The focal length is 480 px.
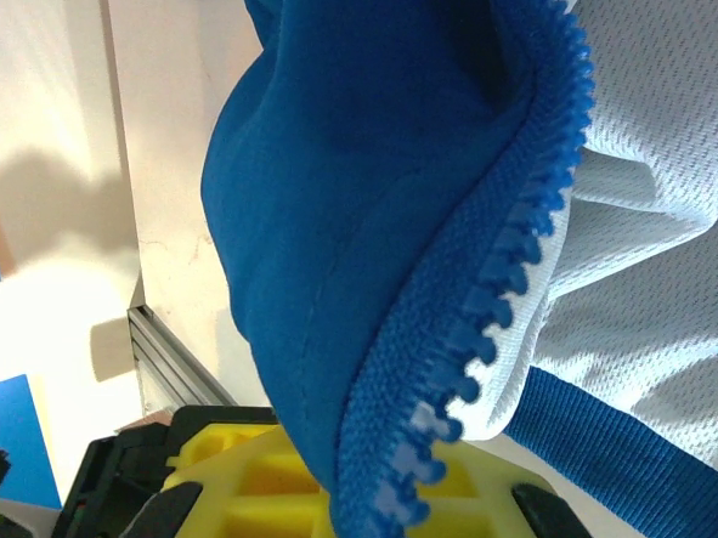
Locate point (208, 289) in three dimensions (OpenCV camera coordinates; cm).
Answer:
(-12.9, 1.8, 40.7)

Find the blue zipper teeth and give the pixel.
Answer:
(499, 272)

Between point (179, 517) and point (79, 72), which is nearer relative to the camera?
point (179, 517)

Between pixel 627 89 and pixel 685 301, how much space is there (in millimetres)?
63

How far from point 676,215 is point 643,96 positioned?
1.26 inches

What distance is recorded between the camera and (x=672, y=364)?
13.9cm

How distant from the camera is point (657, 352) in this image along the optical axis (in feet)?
0.452

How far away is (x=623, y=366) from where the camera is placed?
0.475 ft

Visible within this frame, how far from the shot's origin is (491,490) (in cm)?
6.3

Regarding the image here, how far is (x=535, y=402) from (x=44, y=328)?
578 mm

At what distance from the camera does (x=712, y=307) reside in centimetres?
12.9

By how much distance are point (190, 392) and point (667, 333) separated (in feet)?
1.500

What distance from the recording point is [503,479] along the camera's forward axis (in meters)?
0.066

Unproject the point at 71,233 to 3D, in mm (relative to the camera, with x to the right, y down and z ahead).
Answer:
(-333, -41, 542)

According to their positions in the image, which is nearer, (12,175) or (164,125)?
(164,125)

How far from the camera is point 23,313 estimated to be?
0.536 metres

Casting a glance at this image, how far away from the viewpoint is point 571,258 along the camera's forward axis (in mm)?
144

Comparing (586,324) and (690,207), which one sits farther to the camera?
(586,324)
